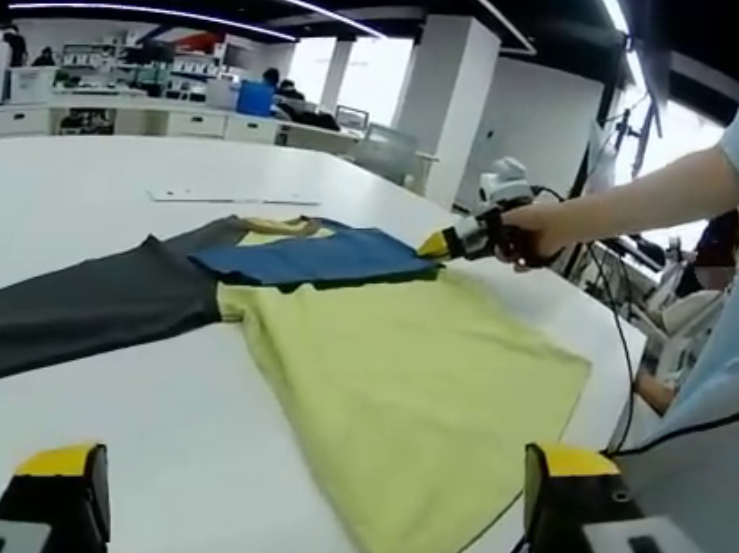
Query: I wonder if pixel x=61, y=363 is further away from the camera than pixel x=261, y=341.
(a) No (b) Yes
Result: a
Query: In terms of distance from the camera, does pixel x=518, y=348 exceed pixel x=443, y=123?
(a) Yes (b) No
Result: b
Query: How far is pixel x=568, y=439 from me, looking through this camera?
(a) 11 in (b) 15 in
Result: a
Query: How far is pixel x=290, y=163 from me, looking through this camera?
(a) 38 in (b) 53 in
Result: a
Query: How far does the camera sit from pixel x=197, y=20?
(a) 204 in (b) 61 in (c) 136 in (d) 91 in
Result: a
